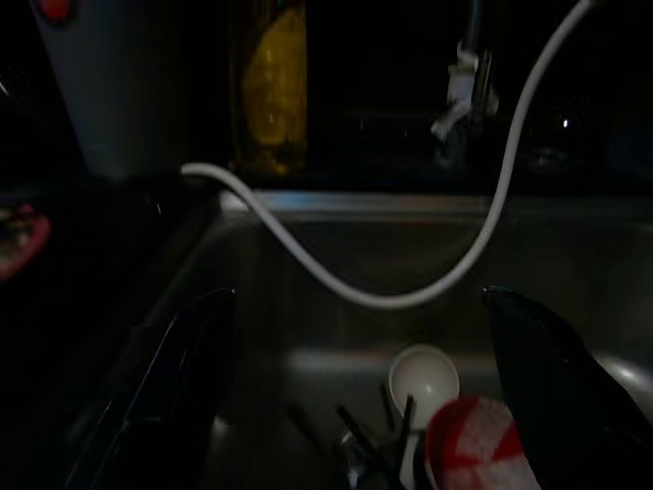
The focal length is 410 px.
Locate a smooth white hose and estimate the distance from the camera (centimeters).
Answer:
(408, 296), 42.8 centimeters

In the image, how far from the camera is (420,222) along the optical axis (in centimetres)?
43.6

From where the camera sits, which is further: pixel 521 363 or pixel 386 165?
pixel 386 165

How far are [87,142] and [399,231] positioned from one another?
33.0 cm

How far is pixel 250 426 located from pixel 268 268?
0.16m

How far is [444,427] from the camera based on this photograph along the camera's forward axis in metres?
0.39

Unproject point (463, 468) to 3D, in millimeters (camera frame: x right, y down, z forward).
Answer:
(130, 223, 396)

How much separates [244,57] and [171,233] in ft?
0.71

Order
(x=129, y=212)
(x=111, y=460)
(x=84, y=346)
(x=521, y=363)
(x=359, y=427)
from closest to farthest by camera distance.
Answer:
(x=111, y=460)
(x=521, y=363)
(x=84, y=346)
(x=129, y=212)
(x=359, y=427)

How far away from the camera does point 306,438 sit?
42.3cm

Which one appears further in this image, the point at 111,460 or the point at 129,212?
the point at 129,212

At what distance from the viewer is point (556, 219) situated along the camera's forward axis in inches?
17.08

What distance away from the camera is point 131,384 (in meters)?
0.07

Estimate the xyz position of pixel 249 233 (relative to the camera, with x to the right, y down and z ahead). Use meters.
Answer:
(-0.078, -0.002, 0.415)

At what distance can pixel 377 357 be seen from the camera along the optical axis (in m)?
0.49

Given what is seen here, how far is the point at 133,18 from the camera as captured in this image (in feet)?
1.21

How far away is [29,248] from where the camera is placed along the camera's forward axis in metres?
0.24

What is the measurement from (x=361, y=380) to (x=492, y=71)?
352 mm

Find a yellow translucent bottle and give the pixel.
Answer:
(267, 87)
